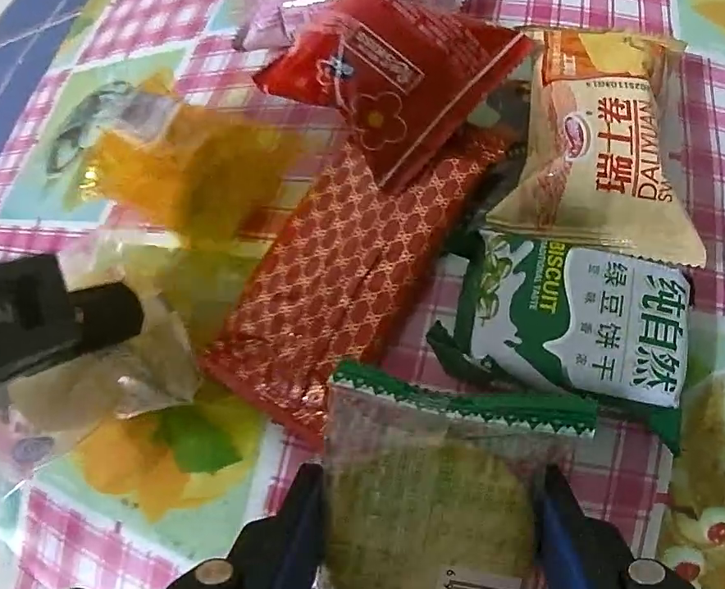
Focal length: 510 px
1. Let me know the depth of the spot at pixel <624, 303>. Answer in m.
0.123m
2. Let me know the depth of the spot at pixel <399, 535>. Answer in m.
0.097m
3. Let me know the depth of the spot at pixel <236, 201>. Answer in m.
0.177m
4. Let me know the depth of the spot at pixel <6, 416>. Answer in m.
0.133m
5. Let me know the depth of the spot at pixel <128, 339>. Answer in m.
0.149m
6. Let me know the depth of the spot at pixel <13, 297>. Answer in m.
0.084m
